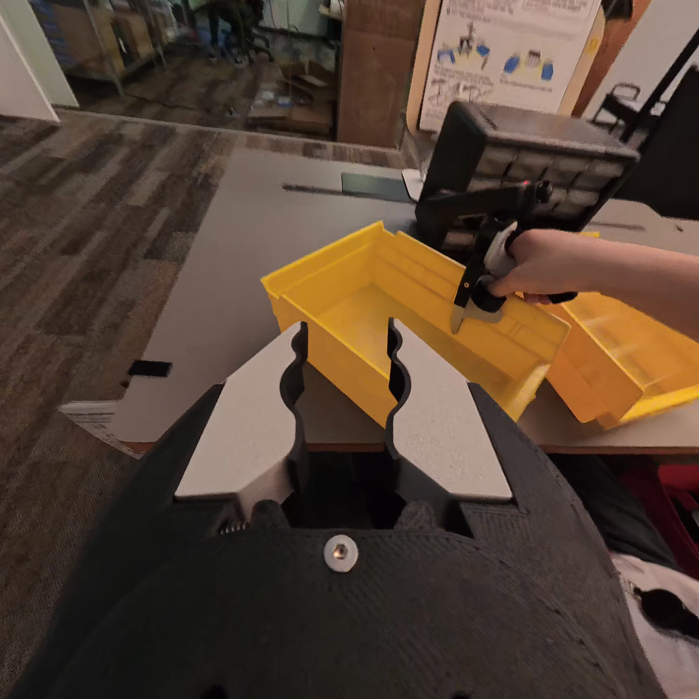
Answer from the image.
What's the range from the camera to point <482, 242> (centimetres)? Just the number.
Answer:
31.6
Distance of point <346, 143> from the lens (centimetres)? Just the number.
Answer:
270.1
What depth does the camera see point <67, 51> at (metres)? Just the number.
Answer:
2.434
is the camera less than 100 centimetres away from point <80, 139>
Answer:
No.
